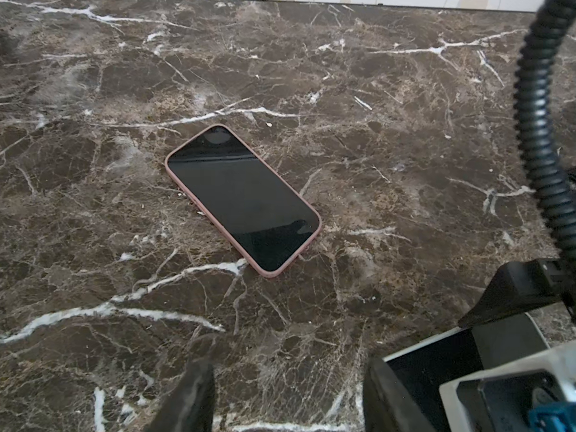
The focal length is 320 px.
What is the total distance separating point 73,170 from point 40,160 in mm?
33

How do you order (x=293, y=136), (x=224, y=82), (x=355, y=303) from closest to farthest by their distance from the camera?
(x=355, y=303), (x=293, y=136), (x=224, y=82)

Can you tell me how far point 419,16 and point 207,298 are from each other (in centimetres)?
48.2

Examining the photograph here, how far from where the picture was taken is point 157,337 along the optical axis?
0.246m

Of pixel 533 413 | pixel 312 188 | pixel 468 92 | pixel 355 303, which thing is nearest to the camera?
pixel 533 413

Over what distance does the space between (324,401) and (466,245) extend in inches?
7.34

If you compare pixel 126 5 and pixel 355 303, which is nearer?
pixel 355 303

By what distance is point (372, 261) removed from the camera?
0.291 meters

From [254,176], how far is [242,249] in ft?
0.222

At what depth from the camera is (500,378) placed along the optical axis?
0.133 metres

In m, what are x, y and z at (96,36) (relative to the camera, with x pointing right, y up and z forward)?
(-0.233, 0.205, 0.378)

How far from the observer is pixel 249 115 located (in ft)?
1.149

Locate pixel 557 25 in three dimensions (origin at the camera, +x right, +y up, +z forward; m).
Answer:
(0.076, 0.051, 0.088)

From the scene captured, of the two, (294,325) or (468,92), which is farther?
(468,92)

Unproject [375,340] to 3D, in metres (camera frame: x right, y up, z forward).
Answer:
(0.070, -0.092, 0.262)

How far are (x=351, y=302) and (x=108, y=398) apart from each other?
188mm

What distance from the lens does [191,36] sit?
15.60 inches

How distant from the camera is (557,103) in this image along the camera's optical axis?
415mm

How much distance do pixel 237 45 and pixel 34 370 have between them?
0.366 m

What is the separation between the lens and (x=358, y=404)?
0.241m

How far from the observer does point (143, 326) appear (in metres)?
0.249

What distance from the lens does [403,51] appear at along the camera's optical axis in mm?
428

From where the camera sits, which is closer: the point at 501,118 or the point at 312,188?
the point at 312,188
